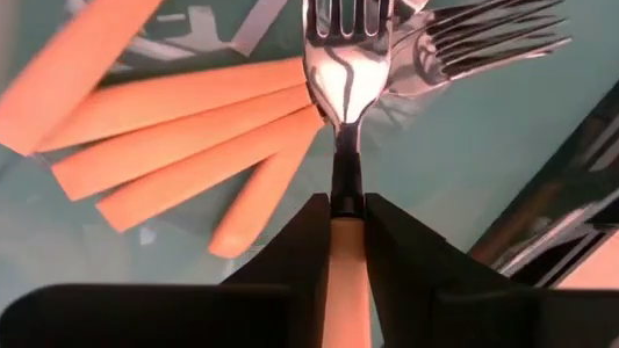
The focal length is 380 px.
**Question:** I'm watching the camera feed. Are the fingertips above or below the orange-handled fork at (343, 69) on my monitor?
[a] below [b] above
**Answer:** a

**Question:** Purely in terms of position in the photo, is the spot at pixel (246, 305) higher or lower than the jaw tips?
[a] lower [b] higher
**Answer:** a

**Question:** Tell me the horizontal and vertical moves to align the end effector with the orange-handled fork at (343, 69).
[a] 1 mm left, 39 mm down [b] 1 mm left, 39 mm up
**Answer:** b

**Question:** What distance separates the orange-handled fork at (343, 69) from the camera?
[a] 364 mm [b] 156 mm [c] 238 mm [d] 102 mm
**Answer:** d

